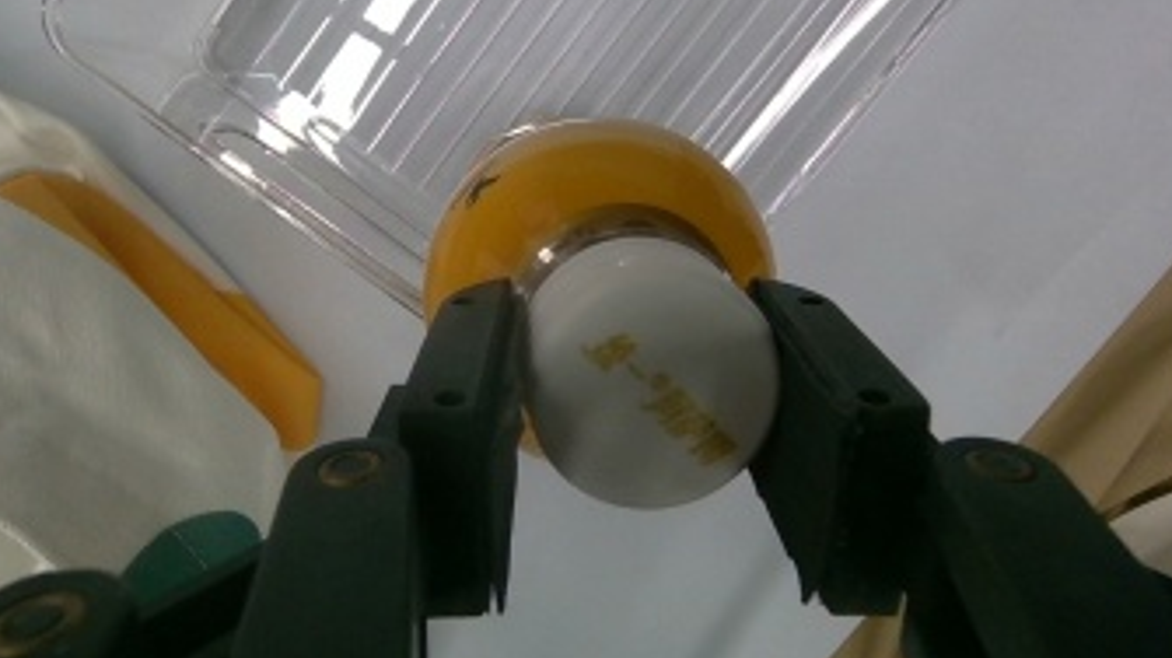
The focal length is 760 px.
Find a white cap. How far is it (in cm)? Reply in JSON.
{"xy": [648, 337], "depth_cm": 8.8}
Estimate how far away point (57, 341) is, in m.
0.165
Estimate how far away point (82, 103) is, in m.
0.234
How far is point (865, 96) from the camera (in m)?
0.250
